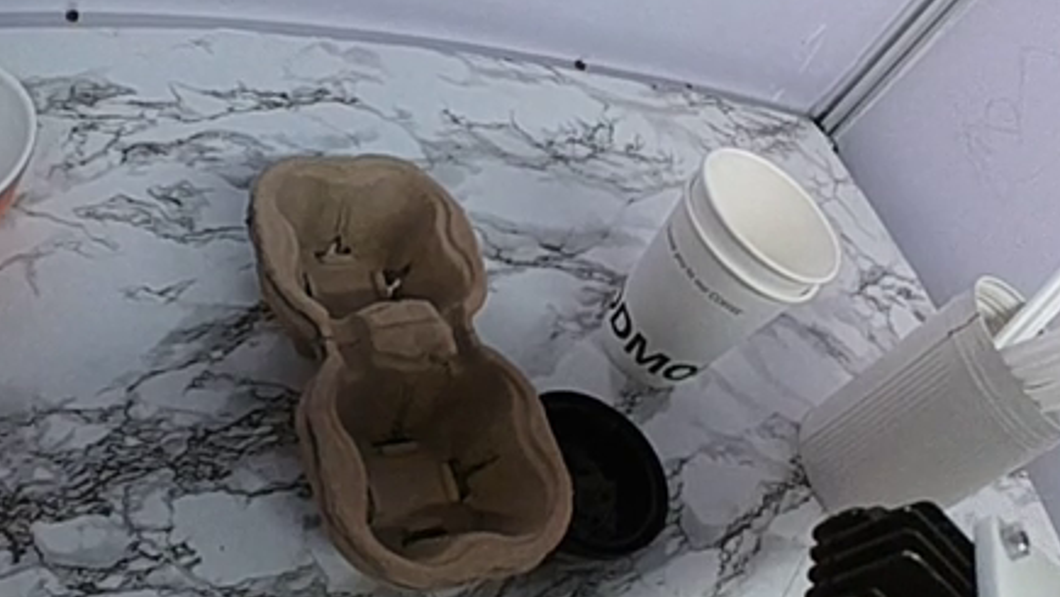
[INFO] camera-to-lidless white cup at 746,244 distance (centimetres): 36.8
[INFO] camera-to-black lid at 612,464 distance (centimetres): 42.3
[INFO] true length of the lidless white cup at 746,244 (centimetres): 13.8
